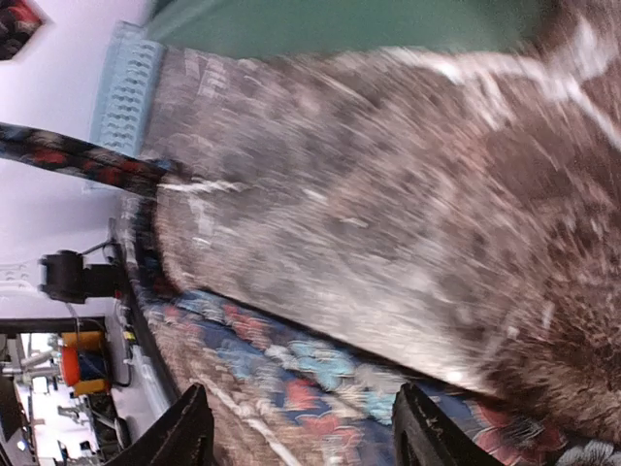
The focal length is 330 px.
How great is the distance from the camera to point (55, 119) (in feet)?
1.77

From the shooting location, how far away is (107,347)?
75.7cm

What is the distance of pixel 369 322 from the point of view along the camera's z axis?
0.458 feet

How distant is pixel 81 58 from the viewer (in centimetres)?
52.3

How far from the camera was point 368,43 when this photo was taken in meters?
0.12

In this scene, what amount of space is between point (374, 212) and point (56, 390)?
405.9 centimetres

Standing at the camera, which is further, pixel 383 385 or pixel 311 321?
pixel 311 321

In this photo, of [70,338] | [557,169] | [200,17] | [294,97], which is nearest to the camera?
[557,169]

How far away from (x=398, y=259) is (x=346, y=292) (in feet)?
0.10

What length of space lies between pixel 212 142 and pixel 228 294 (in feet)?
0.42

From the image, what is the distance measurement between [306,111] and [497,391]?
162mm

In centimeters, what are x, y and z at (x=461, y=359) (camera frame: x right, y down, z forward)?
(5.8, 4.6, 10.6)

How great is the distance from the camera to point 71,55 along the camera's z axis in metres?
0.51

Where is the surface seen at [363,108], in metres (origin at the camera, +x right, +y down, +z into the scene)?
(0.029, -0.058, 0.145)

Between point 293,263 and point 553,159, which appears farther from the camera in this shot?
point 293,263

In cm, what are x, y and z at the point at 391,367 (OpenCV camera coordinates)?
(3.8, 5.6, 12.9)

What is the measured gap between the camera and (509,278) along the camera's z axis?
95mm

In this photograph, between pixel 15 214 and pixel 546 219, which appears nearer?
pixel 546 219

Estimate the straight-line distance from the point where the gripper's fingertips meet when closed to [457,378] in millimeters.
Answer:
59

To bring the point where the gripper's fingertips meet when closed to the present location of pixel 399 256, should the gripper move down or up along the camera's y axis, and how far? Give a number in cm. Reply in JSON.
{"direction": "up", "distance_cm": 4.3}

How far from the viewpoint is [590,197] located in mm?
74

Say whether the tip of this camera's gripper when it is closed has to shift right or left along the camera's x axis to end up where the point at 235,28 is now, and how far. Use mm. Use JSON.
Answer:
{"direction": "left", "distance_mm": 32}

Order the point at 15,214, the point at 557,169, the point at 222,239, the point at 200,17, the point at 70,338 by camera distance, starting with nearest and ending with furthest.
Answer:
the point at 557,169
the point at 200,17
the point at 222,239
the point at 15,214
the point at 70,338

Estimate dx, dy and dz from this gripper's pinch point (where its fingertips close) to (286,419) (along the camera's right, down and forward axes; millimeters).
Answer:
(-9, 59, 84)

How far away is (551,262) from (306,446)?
161mm

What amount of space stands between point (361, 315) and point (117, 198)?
0.66 meters

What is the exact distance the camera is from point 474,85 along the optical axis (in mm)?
103
